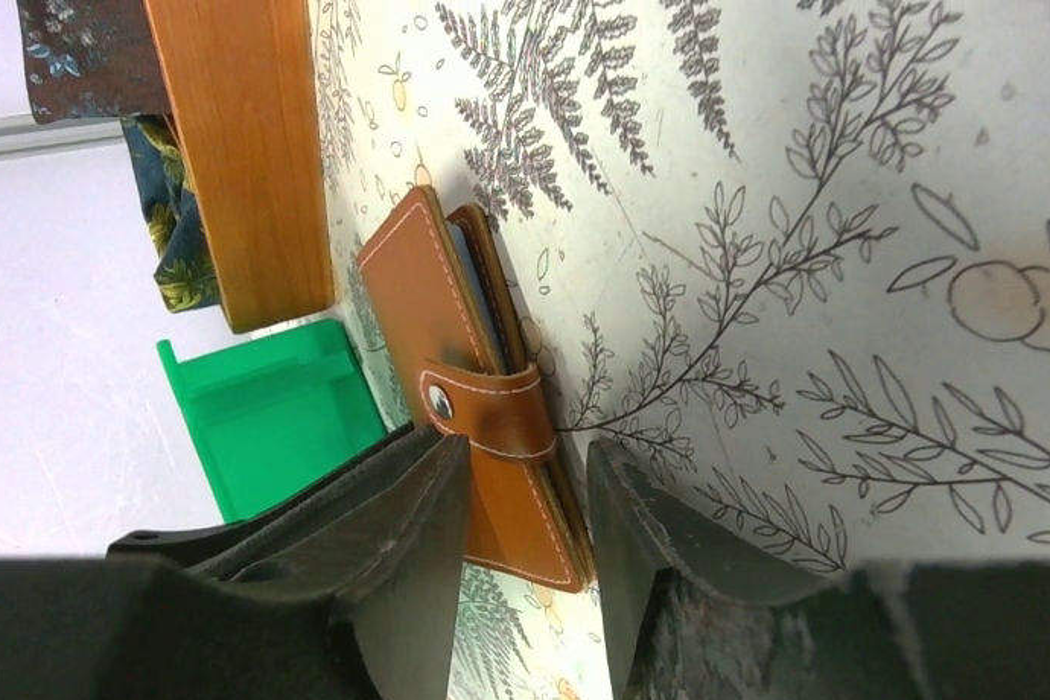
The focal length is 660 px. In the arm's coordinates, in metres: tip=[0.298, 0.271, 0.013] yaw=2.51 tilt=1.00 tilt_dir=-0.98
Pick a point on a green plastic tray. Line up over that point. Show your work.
Green plastic tray: pixel (270, 394)
Where the gripper would land: (540, 449)
Offset right in the image ~ -0.169 m
Offset up in the image ~ -0.072 m, ignoring height (the point only appears above the landing spot because of the viewpoint)
Image right, in the arm's axes = (cos(yaw), sin(yaw)) = (cos(2.51), sin(2.51)) = (-0.807, 0.590)
Image up, in the arm's axes = (-sin(yaw), cos(yaw)) = (-0.590, -0.807)
Move = offset right * image right + offset up * image up = -0.169 * (-0.807, 0.590) + (-0.072) * (-0.590, -0.807) = (0.179, -0.042) m
Target = tip + move = (0.298, 0.271) + (0.179, -0.042) = (0.477, 0.229) m
Distance to move = sqrt(0.179**2 + (-0.042)**2) = 0.184 m
Already lined up (within 0.02 m)? 0.184 >= 0.02, so no
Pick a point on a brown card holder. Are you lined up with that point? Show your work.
Brown card holder: pixel (445, 311)
Where the gripper would land: (540, 449)
Offset right in the image ~ -0.035 m
Offset up in the image ~ 0.022 m
Image right, in the arm's axes = (cos(yaw), sin(yaw)) = (cos(2.51), sin(2.51)) = (-0.807, 0.590)
Image up, in the arm's axes = (-sin(yaw), cos(yaw)) = (-0.590, -0.807)
Move = offset right * image right + offset up * image up = -0.035 * (-0.807, 0.590) + 0.022 * (-0.590, -0.807) = (0.015, -0.038) m
Target = tip + move = (0.298, 0.271) + (0.015, -0.038) = (0.313, 0.233) m
Distance to move = sqrt(0.015**2 + (-0.038)**2) = 0.041 m
Lined up (within 0.02 m)? 0.041 >= 0.02, so no
